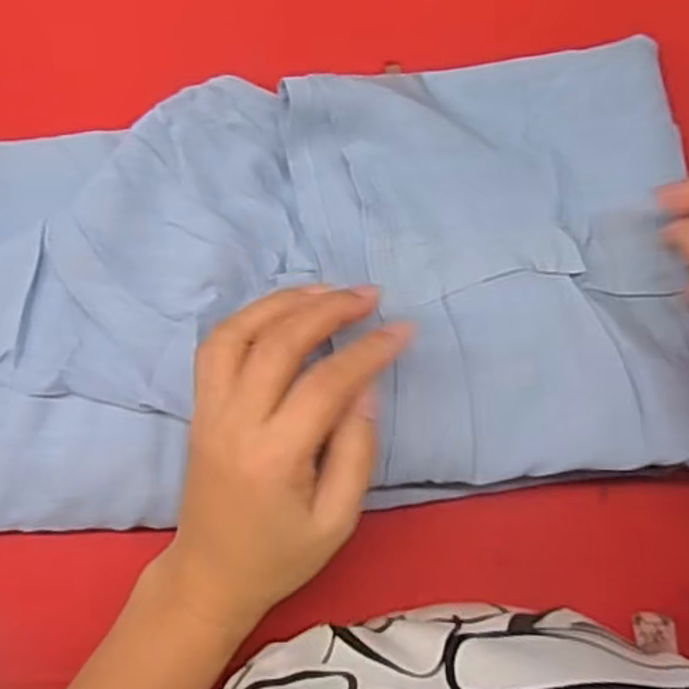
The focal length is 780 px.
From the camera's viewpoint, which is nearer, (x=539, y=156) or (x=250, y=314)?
(x=250, y=314)

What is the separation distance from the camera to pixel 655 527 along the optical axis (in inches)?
15.87

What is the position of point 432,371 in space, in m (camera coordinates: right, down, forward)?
(0.038, 0.012, 0.364)

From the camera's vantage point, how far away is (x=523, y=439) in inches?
14.33

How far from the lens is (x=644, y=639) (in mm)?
406

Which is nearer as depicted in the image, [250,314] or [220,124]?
[250,314]

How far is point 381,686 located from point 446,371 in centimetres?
13.7

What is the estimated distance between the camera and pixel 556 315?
36.8cm

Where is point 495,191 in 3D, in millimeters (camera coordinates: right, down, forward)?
(70, -74, 382)

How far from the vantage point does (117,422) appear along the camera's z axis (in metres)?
0.374

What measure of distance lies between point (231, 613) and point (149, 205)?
0.619 feet

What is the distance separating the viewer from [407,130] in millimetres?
385

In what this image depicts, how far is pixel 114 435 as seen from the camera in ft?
1.228

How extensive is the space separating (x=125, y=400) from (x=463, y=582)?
0.616 feet

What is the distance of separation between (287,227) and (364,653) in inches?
7.51

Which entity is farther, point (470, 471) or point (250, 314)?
point (470, 471)

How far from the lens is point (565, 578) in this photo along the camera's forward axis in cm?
40.7

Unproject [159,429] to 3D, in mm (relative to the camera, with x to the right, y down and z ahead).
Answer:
(-91, 41, 374)

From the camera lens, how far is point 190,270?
0.368m

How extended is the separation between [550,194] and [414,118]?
0.244ft

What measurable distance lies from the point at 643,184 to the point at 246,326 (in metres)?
0.197
